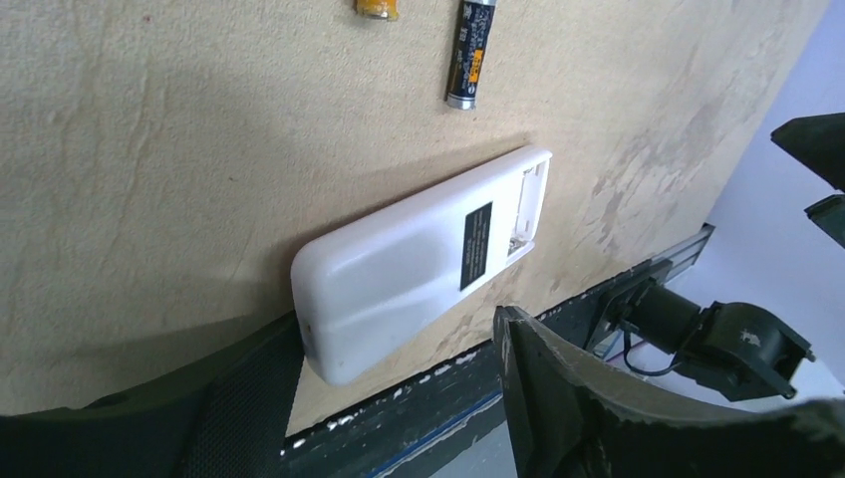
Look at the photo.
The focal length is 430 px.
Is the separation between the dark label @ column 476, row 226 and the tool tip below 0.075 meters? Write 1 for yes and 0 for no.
1
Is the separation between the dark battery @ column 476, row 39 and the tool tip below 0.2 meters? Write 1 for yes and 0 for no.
1
